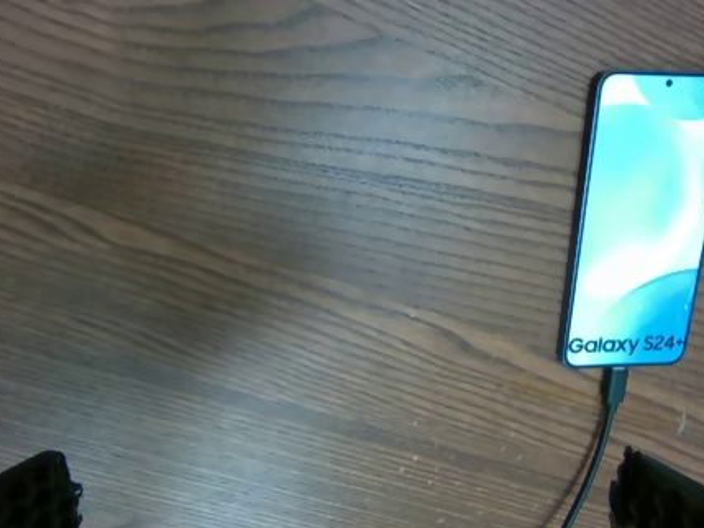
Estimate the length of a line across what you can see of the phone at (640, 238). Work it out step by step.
Actual size ≈ 15.6 cm
Edge pixels: (620, 364), (667, 72)
Size in the image = √((667 − 620)² + (364 − 72)²) = 296 px
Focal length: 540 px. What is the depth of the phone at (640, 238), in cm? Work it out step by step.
Depth = focal length × actual size ÷ size in the image = 540 × 15.6 ÷ 296 = 28.5 cm
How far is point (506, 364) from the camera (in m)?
0.304
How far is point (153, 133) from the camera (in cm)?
24.9
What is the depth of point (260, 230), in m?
0.267
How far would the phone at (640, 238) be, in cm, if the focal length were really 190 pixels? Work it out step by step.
Depth = focal length × actual size ÷ size in the image = 190 × 15.6 ÷ 296 = 10.0 cm
